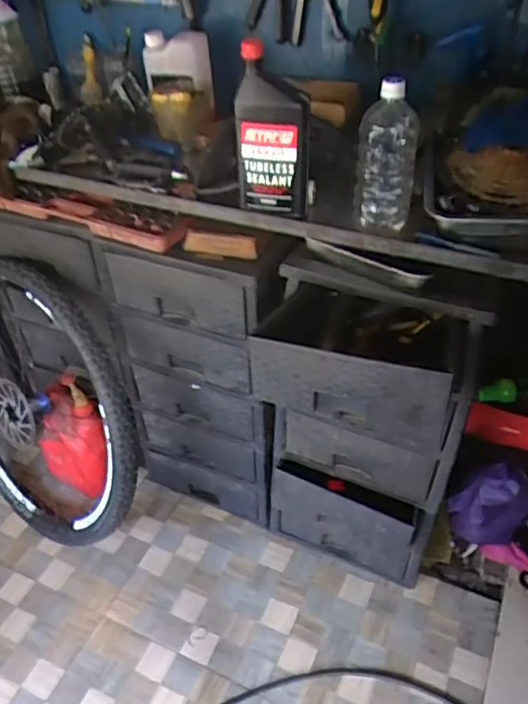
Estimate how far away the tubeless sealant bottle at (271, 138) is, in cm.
92.7
